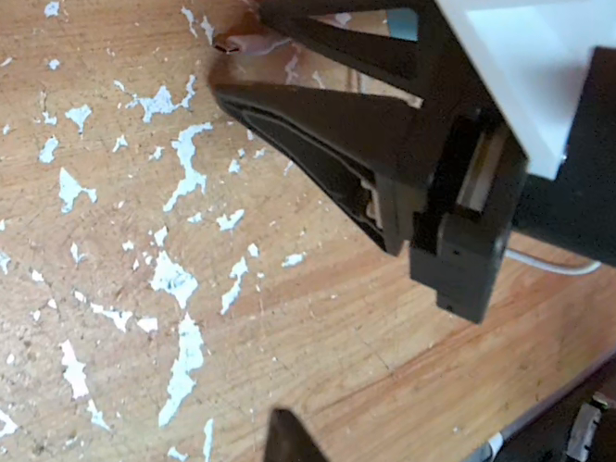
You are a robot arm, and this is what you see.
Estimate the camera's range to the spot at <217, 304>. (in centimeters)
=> It's about 26.1 cm away.
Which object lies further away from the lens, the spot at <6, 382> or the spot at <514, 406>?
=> My answer is the spot at <514, 406>.
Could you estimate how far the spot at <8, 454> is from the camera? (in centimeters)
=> It's 20.2 cm away.
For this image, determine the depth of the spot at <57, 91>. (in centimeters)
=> Close to 19.0 cm.
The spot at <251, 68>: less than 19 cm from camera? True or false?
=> False
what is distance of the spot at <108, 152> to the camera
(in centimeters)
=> Around 20.9 cm.
